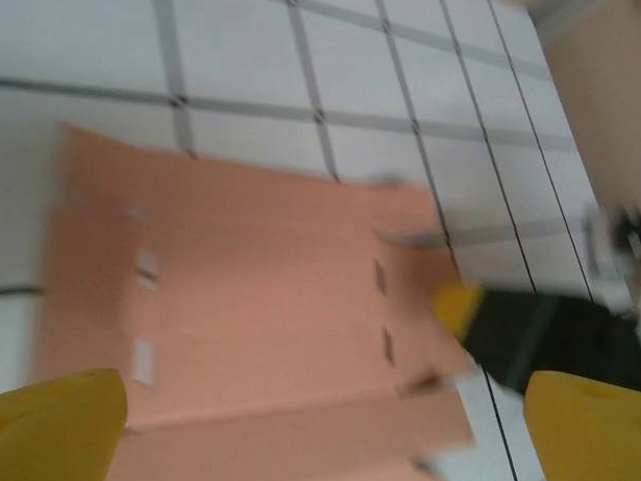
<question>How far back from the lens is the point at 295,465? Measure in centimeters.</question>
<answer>Depth: 21.7 cm.</answer>
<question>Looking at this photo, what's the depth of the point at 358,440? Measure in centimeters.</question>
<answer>That's 24.1 cm.</answer>
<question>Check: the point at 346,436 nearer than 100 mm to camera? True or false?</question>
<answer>false</answer>
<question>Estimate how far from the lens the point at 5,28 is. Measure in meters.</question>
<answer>It's 0.201 m away.</answer>
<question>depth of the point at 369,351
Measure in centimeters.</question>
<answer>It's roughly 26.3 cm from the lens.</answer>
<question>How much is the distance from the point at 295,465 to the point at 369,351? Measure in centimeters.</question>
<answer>Straight line: 8.0 cm.</answer>
